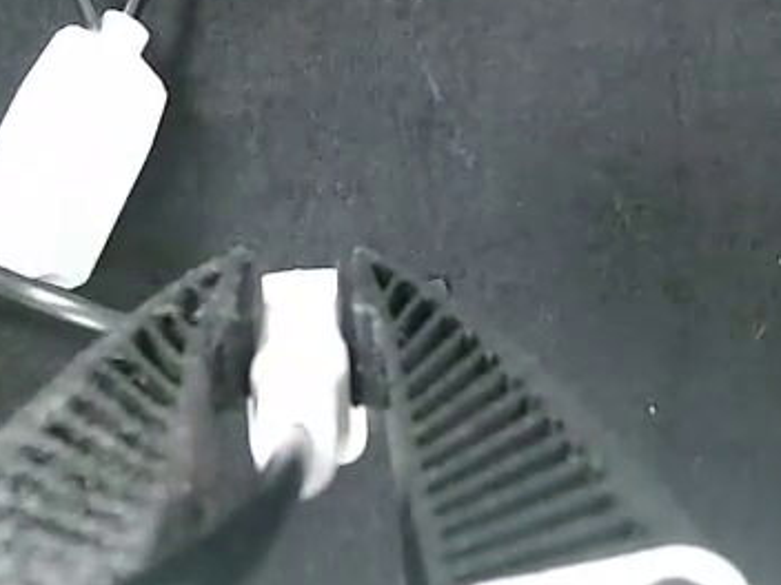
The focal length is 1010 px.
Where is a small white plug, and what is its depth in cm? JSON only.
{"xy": [302, 384], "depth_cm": 11.7}
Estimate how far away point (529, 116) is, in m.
0.22
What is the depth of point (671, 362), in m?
0.21
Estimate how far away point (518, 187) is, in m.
0.22
